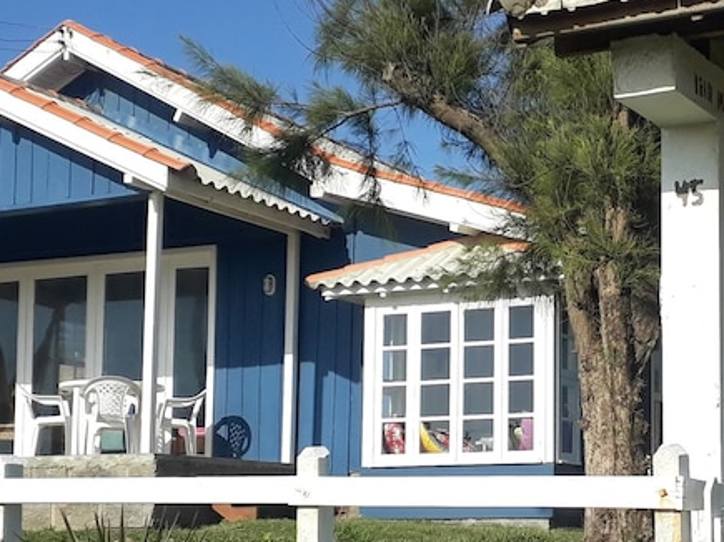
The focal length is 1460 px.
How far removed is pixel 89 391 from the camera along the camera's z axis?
1473 centimetres

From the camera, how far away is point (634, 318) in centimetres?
985

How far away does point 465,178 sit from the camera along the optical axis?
9595 millimetres

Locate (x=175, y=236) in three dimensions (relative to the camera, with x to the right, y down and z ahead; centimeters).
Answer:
(-199, -35, 1641)

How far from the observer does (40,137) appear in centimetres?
1515

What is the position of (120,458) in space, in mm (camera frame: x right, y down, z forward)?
(-2070, 1635, 13053)

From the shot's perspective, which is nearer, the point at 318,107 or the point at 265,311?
the point at 318,107

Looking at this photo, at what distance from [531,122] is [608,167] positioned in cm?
102

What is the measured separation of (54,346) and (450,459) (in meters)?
5.43

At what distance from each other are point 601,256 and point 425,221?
596 centimetres

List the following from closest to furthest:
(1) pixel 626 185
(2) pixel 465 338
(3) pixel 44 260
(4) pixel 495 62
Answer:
(1) pixel 626 185 → (4) pixel 495 62 → (2) pixel 465 338 → (3) pixel 44 260

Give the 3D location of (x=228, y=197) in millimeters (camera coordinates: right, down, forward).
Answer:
(-1257, -703, 14569)

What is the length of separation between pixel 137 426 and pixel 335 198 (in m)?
3.25

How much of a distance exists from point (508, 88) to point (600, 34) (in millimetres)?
3705

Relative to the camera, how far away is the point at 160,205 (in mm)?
14085

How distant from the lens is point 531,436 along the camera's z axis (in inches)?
543

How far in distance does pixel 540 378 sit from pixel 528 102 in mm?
4164

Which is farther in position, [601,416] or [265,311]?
[265,311]

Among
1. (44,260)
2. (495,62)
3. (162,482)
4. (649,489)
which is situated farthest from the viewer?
(44,260)

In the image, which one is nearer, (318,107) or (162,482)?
(162,482)

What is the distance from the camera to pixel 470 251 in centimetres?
1075

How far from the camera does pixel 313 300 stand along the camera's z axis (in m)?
15.6

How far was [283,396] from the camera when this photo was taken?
608 inches
